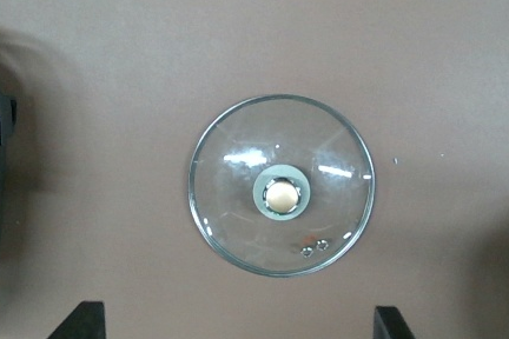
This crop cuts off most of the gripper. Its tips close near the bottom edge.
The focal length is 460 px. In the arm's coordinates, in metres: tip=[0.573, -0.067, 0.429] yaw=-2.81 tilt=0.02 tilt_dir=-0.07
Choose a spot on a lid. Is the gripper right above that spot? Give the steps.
Lid: at (282, 175)
Going straight down, the gripper lands at: (266, 184)
Error right in the picture ~ 0.019 m
Error up in the picture ~ 0.009 m
Picture right, in the arm's axes = (cos(yaw), sin(yaw)) = (cos(-2.81), sin(-2.81)) = (-0.946, -0.326)
Picture up, in the arm's axes = (-sin(yaw), cos(yaw)) = (0.326, -0.946)
Move = error right * picture right + error up * picture up = 0.019 * (-0.946, -0.326) + 0.009 * (0.326, -0.946) = (-0.015, -0.015) m
New position = tip + move = (0.573, -0.067) + (-0.015, -0.015) = (0.558, -0.082) m
Distance to move = sqrt((-0.015)**2 + (-0.015)**2) = 0.021 m
Lined up (within 0.02 m)? 0.021 >= 0.02, so no
